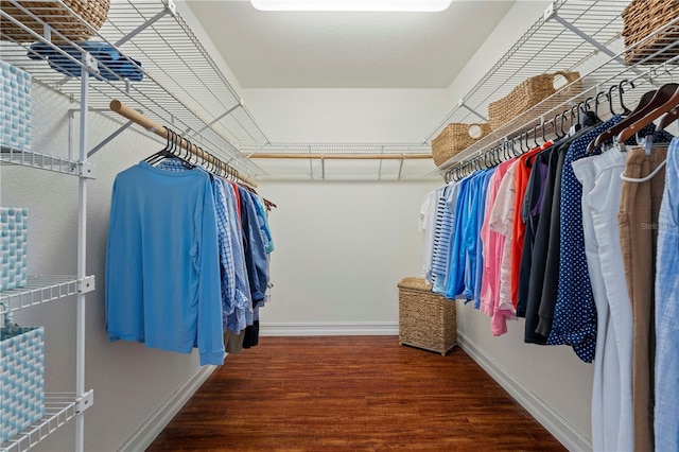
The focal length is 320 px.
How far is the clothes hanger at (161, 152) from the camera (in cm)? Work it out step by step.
Edges: (168, 129), (146, 162)
True size: about 18.0 cm
Size in the image = sqrt((168 - 146)^2 + (162 - 129)^2) = 40 px
Distance from the camera = focal length * true size / size in the image = 320 * 18.0 / 40 = 144.0 cm
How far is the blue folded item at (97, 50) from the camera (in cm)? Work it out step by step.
Edges: (27, 53), (141, 64)
True size: about 35.2 cm
Size in the image = sqrt((141 - 27)^2 + (64 - 53)^2) = 115 px
Distance from the camera = focal length * true size / size in the image = 320 * 35.2 / 115 = 97.9 cm
